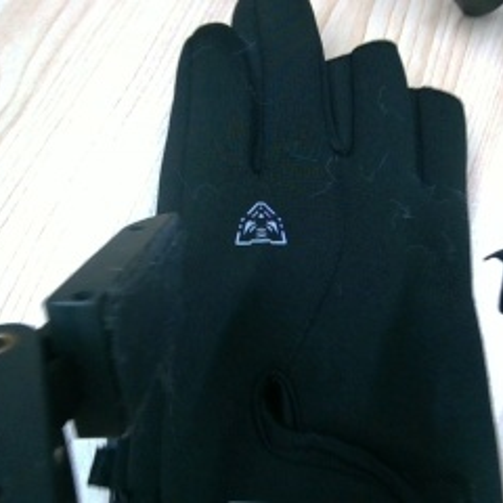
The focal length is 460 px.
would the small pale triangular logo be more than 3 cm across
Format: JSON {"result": false}
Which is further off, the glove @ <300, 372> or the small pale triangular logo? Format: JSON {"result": "small pale triangular logo"}
